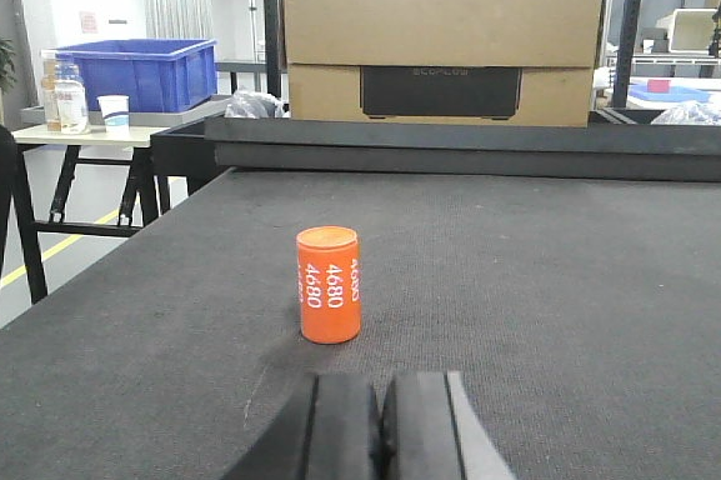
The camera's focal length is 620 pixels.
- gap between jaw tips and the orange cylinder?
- 33.1 cm.
